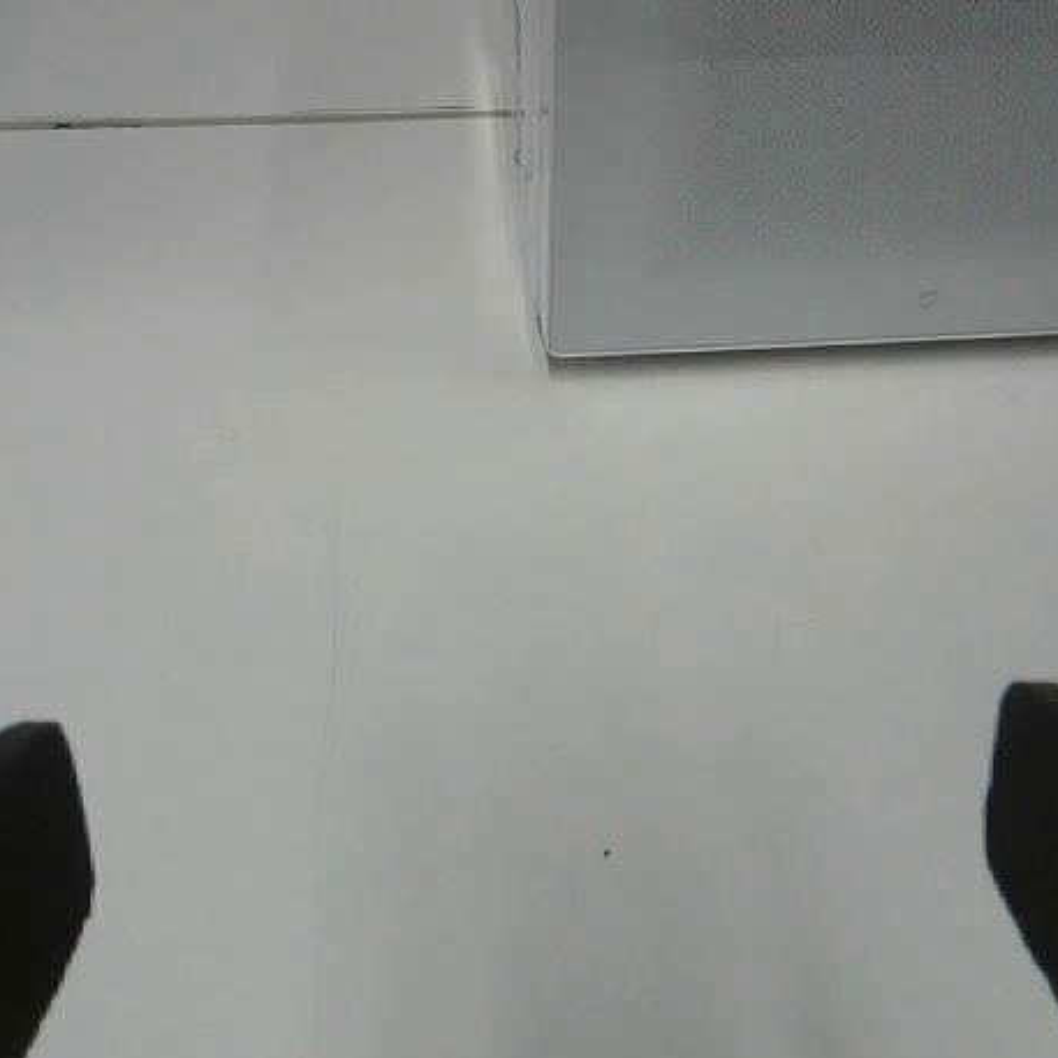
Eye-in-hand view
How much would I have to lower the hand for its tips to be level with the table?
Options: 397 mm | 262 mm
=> 262 mm
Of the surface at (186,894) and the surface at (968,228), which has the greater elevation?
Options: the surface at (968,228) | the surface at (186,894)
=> the surface at (968,228)
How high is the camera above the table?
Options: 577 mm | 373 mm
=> 373 mm
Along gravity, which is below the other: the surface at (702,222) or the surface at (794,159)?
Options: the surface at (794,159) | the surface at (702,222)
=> the surface at (702,222)
